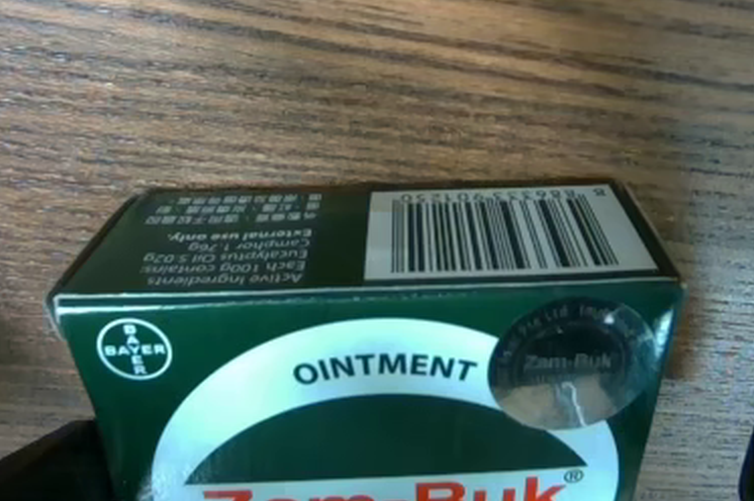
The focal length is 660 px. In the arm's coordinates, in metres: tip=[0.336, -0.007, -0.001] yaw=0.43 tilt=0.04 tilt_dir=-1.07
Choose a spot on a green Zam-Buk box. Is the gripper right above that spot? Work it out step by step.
Green Zam-Buk box: at (370, 352)
Going straight down, the gripper lands at: (426, 453)
Offset right in the picture ≈ -0.006 m
Offset up in the picture ≈ 0.030 m
Picture right, in the arm's axes = (cos(yaw), sin(yaw)) = (cos(0.43), sin(0.43)) = (0.909, 0.417)
Picture up, in the arm's axes = (-sin(yaw), cos(yaw)) = (-0.417, 0.909)
Move = offset right × picture right + offset up × picture up = -0.006 × (0.909, 0.417) + 0.030 × (-0.417, 0.909) = (-0.018, 0.025) m
New position = tip + move = (0.336, -0.007) + (-0.018, 0.025) = (0.318, 0.018) m
Distance to move = √((-0.018)² + 0.025²) = 0.031 m
Lined up (within 0.02 m)? 0.031 ≥ 0.02, so no
